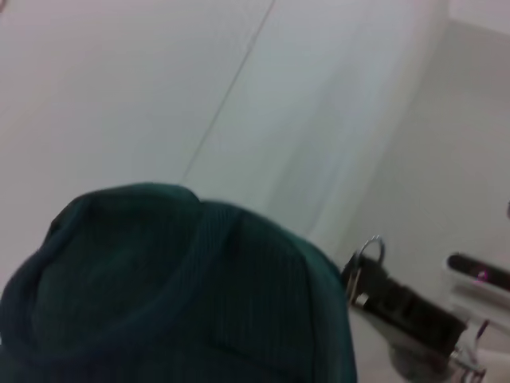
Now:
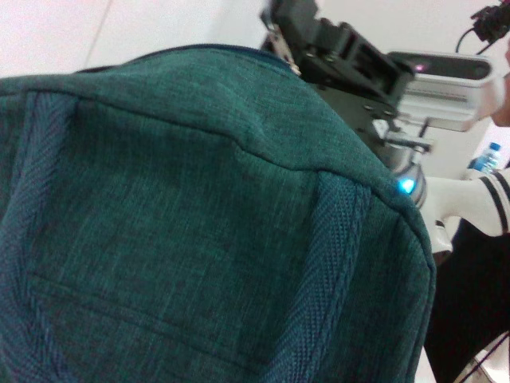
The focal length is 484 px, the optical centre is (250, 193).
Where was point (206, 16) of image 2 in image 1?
[273, 172]
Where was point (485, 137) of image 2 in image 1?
out of view
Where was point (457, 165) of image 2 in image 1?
out of view
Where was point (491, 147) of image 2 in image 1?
out of view
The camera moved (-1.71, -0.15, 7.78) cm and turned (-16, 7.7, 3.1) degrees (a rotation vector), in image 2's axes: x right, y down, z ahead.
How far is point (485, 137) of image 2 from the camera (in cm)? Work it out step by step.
In image 1: out of view, so can't triangulate
Estimated depth ≈ 161.8 cm
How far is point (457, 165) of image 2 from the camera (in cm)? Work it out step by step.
In image 1: out of view, so can't triangulate
Estimated depth ≈ 150.7 cm
